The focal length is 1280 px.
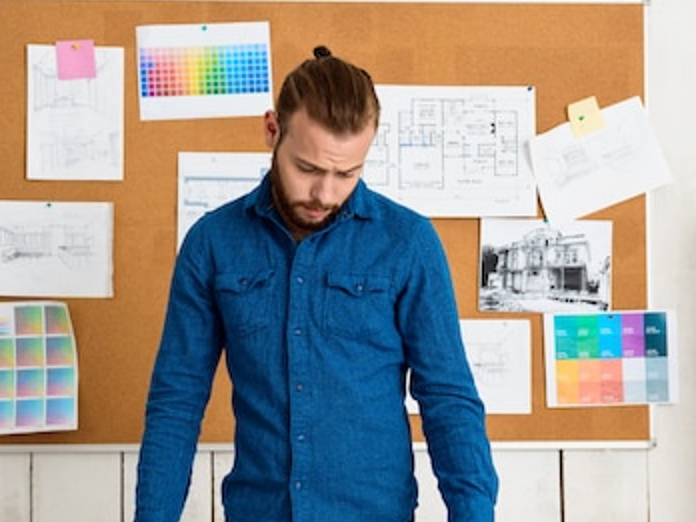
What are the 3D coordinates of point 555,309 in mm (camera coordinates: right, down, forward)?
(456, 106, 2837)

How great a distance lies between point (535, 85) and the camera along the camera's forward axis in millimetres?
2875

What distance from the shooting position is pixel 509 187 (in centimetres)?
286

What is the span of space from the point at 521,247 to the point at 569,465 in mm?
492

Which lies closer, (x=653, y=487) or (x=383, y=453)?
(x=383, y=453)

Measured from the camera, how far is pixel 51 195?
2.78 metres

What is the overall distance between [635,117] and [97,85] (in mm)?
1192

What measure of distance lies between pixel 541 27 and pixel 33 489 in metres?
1.51

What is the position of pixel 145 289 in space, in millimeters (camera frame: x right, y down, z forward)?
(-442, 61, 2781)

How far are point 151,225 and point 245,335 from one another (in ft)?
2.94

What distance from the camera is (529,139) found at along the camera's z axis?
2.86m

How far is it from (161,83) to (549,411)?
111 centimetres

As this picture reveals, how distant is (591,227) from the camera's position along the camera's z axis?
2859 mm

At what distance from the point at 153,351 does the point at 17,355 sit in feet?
0.95

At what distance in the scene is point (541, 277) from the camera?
2.84 m

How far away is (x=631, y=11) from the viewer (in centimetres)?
290

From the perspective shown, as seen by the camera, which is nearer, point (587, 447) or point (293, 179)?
point (293, 179)

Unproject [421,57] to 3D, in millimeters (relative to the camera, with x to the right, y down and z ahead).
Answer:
(161, -449, 2856)

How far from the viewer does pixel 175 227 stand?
2.80 meters

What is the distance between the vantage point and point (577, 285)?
284cm
